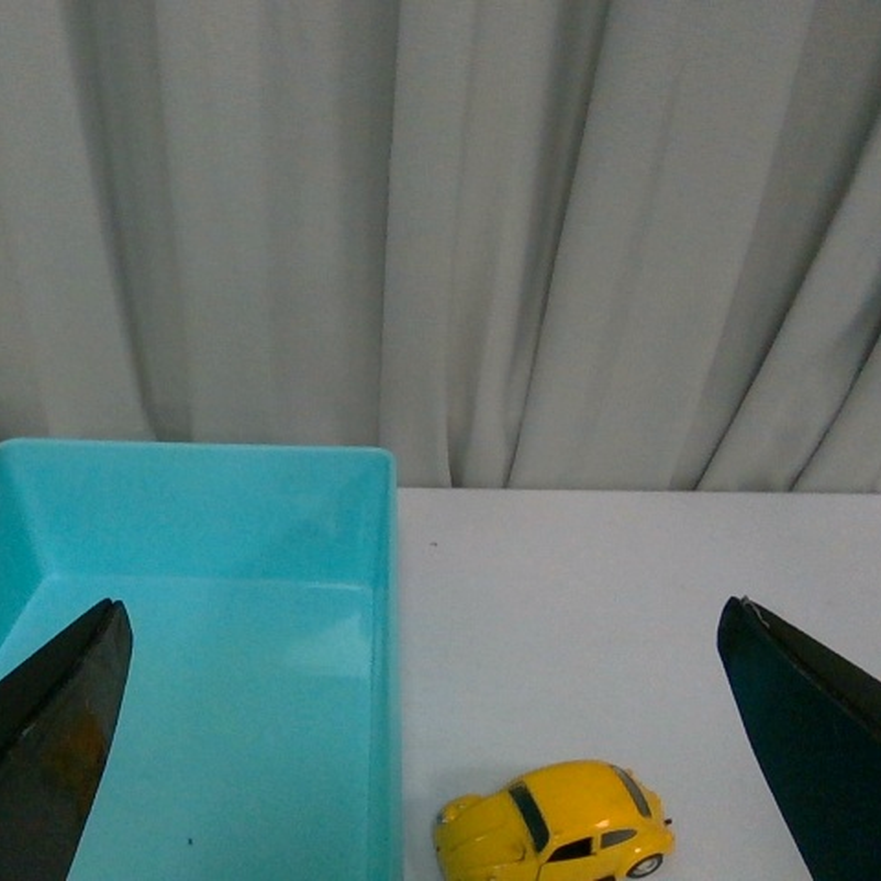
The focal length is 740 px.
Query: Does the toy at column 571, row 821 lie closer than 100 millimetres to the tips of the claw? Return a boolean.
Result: false
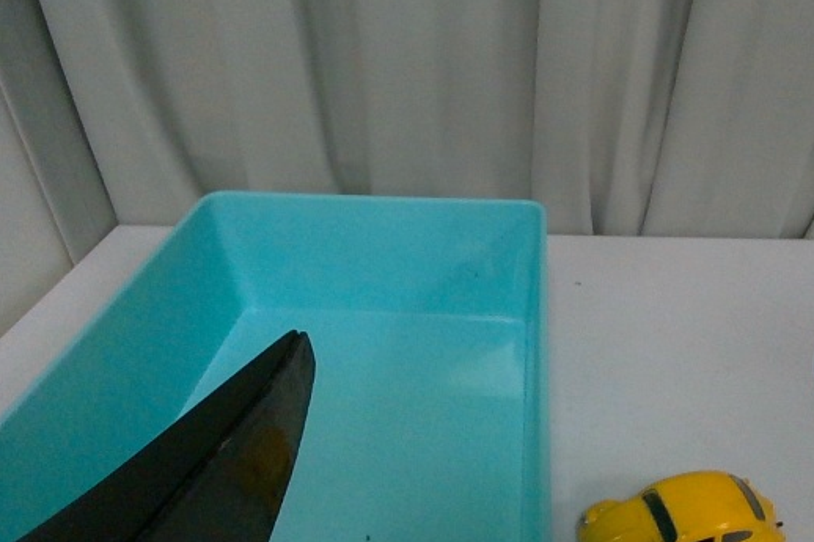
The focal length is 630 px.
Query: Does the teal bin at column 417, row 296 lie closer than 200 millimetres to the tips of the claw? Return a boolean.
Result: false
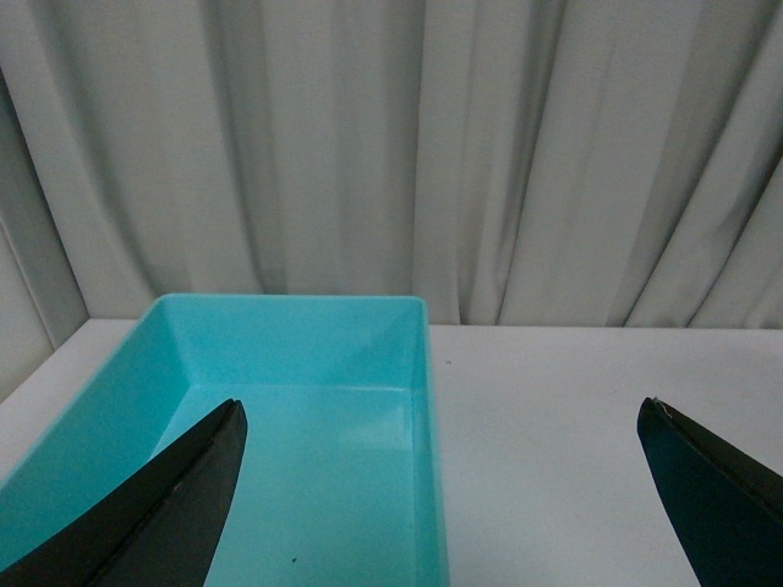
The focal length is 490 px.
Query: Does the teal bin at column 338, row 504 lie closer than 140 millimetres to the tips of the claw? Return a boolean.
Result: false
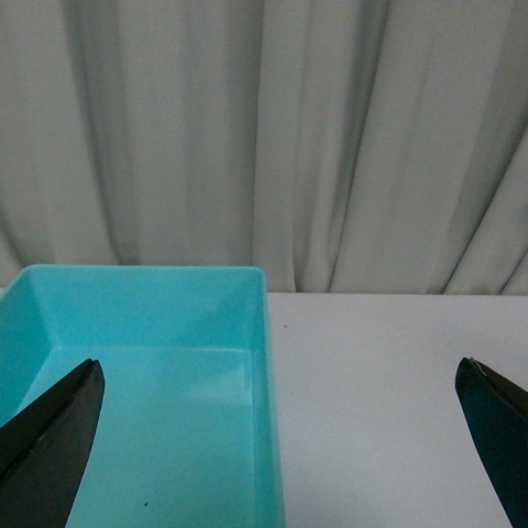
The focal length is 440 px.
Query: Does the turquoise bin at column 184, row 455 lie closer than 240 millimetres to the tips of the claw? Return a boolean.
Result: false
